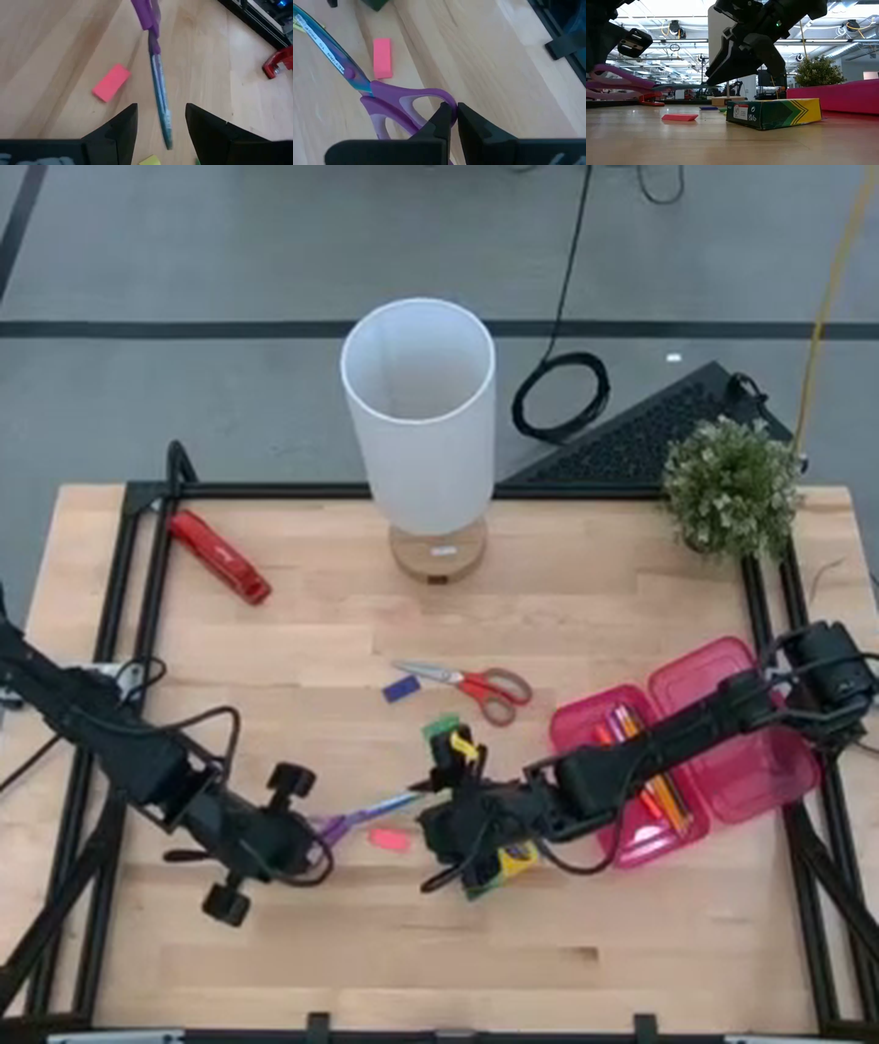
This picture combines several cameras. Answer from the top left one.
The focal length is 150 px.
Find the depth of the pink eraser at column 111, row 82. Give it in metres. 0.158 metres.
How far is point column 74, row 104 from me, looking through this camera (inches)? 5.5 inches.
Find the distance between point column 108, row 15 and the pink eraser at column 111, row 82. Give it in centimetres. 9.6 centimetres.
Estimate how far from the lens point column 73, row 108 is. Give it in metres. 0.137 metres.
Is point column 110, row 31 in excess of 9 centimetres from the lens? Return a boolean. True
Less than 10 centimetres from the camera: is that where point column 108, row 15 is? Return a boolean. False
